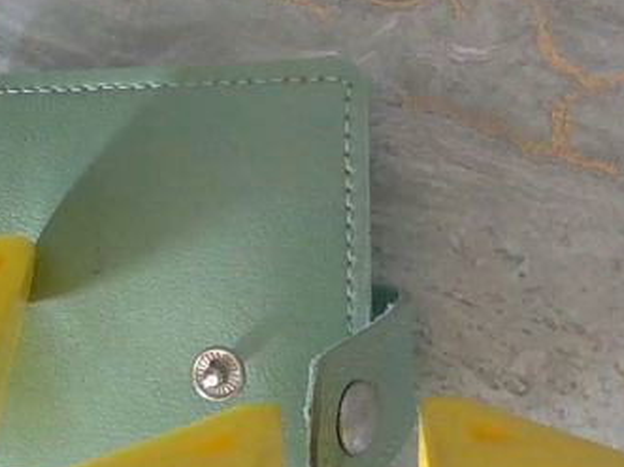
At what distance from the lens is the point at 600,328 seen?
135 mm

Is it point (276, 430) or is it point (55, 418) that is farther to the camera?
point (55, 418)

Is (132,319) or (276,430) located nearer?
(276,430)

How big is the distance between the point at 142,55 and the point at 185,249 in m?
0.042

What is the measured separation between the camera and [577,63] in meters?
0.130

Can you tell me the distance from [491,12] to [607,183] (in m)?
0.038

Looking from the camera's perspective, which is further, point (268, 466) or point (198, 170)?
point (198, 170)

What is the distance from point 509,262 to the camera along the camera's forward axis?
5.37 inches

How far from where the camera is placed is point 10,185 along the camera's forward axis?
0.436 ft

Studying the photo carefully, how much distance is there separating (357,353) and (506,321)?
39mm

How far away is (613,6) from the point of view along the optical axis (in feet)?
0.418

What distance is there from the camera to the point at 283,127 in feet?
0.396

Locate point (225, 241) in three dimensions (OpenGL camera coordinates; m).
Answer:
(-0.014, -0.001, -0.124)

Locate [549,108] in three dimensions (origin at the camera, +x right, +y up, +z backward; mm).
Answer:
(44, 23, -132)

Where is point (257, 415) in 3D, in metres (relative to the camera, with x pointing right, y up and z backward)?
(-0.006, -0.021, -0.088)

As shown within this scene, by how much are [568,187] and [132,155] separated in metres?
0.078

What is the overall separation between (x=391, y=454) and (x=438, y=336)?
0.027 meters

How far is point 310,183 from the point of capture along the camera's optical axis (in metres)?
0.121

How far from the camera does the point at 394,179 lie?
0.452 ft

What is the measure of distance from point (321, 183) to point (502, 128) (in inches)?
1.48

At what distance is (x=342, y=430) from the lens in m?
0.109
